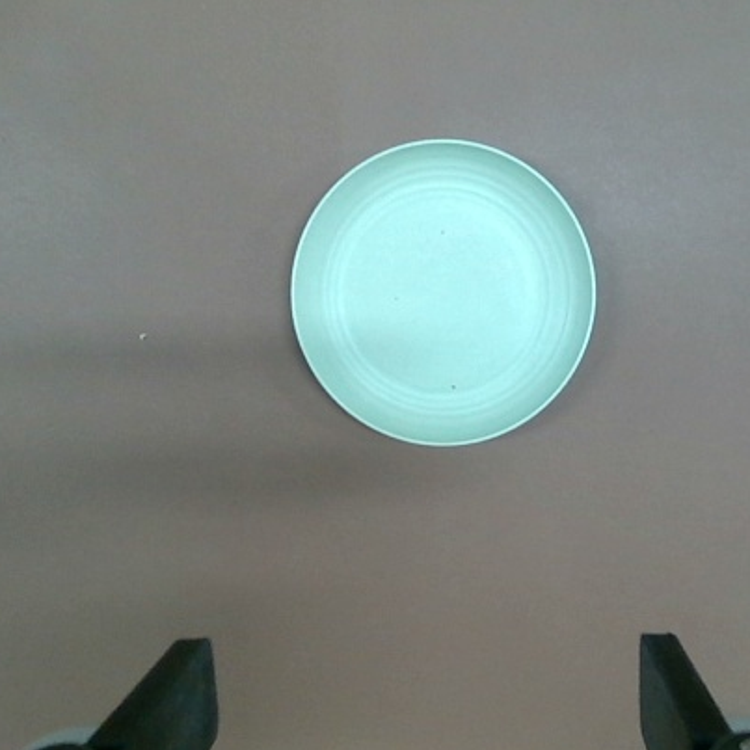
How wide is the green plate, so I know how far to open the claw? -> Something like 0.22 m.
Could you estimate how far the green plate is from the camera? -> Somewhere near 0.55 m.
